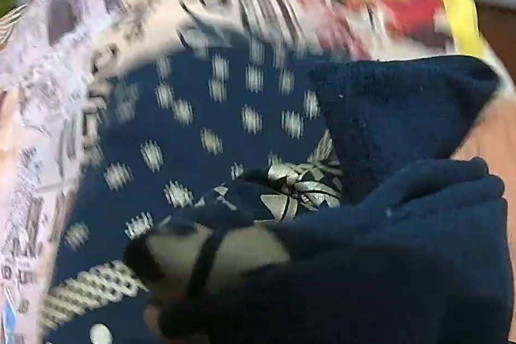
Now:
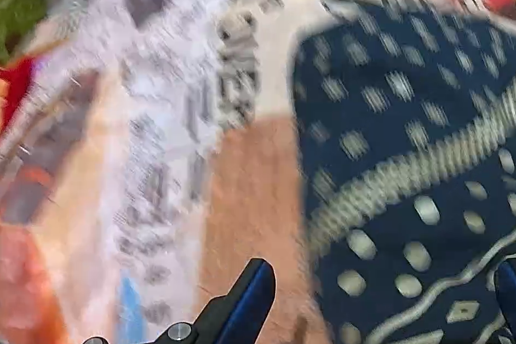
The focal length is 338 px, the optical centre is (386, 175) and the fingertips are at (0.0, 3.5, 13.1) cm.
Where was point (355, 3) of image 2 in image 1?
[208, 31]
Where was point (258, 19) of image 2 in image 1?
[121, 51]
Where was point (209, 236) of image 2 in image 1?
[48, 281]
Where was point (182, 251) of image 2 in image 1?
[37, 288]
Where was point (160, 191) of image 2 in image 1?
[35, 224]
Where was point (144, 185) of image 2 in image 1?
[25, 217]
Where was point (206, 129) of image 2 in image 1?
[70, 167]
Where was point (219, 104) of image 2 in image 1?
[81, 142]
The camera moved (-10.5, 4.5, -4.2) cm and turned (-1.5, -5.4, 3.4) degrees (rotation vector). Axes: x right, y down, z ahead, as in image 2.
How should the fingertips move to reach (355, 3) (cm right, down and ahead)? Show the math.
Match in image 1: (208, 31)
Lens distortion: too large to triangulate
Depth ≈ 29.0 cm
Right of the camera ≈ -3.0 cm
Down from the camera ≈ -16.4 cm
From the fingertips = (right, down, depth) - fingertips = (-3.0, -16.4, 29.0) - (0.0, 3.5, 13.1) = (-3.0, -19.9, 15.9) cm
Would the fingertips close on that exact spot? no
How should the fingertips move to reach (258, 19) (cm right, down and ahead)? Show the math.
Match in image 1: (121, 51)
Lens distortion: too large to triangulate
Depth ≈ 27.9 cm
Right of the camera ≈ -12.2 cm
Down from the camera ≈ -14.8 cm
From the fingertips = (right, down, depth) - fingertips = (-12.2, -14.8, 27.9) - (0.0, 3.5, 13.1) = (-12.2, -18.3, 14.8) cm
Would the fingertips close on that exact spot? no
